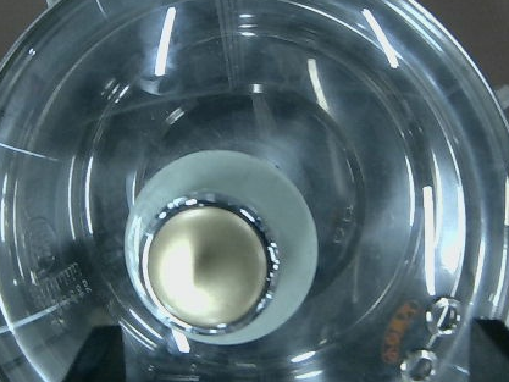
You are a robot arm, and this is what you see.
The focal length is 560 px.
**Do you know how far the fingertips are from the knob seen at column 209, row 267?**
Around 1.3 inches

